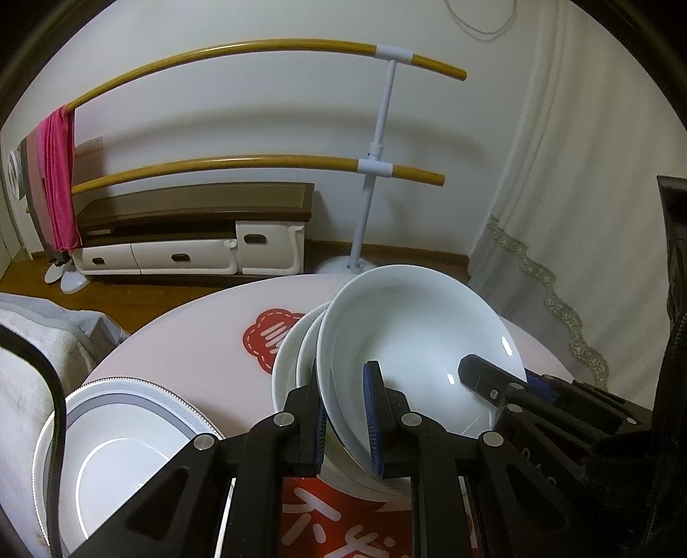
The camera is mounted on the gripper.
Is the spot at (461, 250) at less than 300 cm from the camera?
yes
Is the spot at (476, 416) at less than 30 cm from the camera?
yes
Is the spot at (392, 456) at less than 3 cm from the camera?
no
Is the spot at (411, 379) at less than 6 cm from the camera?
no
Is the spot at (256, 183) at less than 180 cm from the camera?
yes
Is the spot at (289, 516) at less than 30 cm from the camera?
yes
